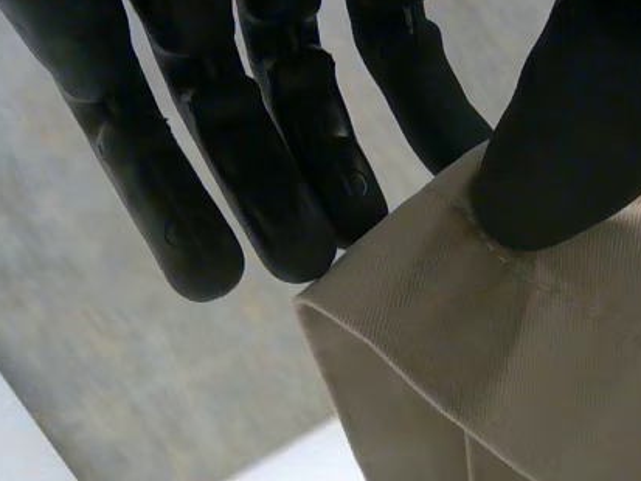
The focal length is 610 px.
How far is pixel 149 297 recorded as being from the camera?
64.4 centimetres

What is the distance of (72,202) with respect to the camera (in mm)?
637

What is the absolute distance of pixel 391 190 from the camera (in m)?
0.645

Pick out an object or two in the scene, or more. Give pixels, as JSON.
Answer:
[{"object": "shorts", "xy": [598, 422]}]

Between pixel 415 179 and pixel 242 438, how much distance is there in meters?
0.336

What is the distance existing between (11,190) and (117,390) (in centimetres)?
22.9

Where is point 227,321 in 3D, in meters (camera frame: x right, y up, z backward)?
(-0.097, -0.087, -0.648)

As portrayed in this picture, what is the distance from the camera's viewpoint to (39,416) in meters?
0.647

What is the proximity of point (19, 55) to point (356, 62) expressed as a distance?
0.329 m

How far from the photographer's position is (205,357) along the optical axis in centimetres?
65.0

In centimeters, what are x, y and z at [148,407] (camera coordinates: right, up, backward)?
(-18.3, -17.9, -65.1)

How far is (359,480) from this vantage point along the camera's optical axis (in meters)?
0.474

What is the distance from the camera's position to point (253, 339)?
2.132 ft

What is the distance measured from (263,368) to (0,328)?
0.271 meters

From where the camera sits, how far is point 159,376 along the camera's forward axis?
0.650 metres
